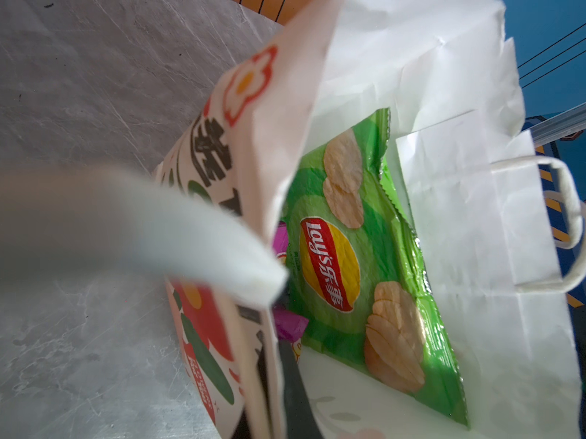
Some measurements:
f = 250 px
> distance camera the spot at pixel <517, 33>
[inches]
Somewhere near 20.0 inches.
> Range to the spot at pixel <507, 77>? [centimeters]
Roughly 13.7 centimeters from the viewpoint.
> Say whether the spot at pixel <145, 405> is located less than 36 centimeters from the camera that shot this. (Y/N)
Y
